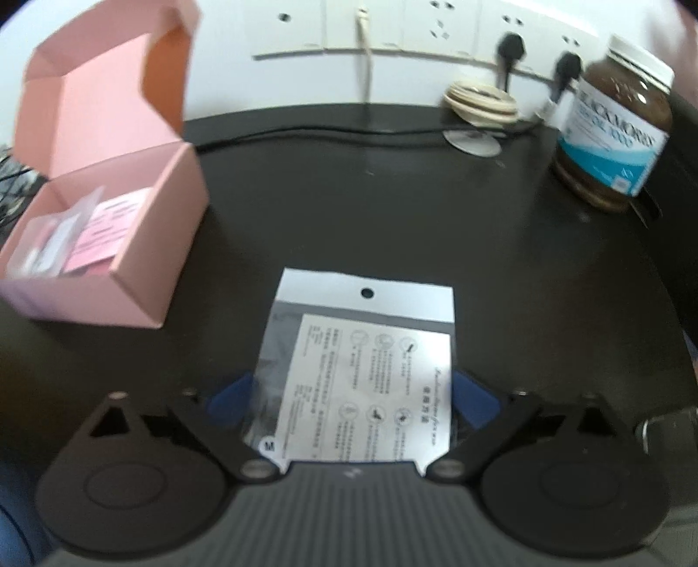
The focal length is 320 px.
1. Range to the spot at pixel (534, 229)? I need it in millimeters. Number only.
215
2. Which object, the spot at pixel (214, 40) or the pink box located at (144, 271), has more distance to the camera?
spot at pixel (214, 40)
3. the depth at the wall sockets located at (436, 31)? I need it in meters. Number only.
0.258
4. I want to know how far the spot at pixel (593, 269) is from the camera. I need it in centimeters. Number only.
19.5
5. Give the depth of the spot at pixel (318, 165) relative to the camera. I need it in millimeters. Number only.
256
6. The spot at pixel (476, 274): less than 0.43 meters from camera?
Yes.
